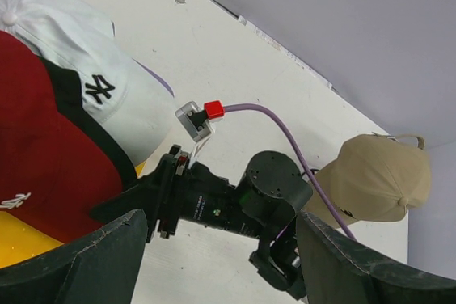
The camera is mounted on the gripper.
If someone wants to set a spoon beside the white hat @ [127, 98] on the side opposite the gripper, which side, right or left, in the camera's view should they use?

left

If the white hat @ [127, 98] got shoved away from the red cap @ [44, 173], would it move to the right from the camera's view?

yes

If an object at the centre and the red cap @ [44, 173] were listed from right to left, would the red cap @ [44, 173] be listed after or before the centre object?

after

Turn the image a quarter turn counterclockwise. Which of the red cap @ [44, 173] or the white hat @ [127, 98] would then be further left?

the white hat

